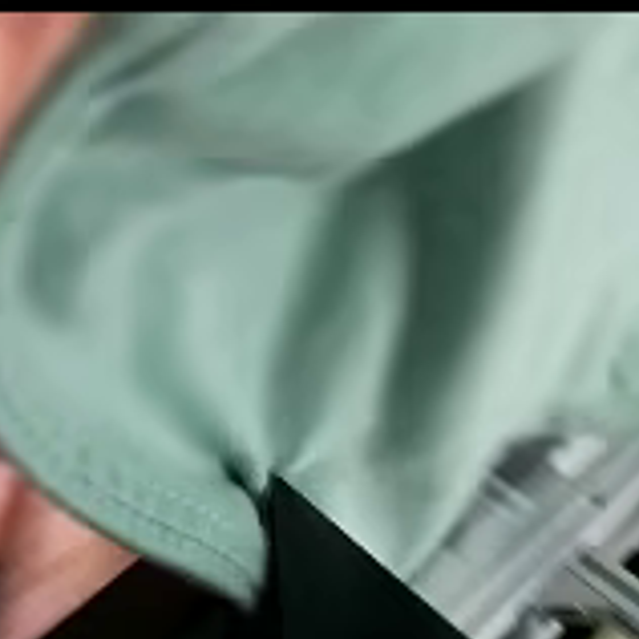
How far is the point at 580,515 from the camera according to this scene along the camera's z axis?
50.2cm

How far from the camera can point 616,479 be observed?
1.710ft

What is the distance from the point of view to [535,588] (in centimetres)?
47.4

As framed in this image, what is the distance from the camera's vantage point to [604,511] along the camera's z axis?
52.2cm

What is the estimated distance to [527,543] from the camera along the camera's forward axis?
1.548 feet
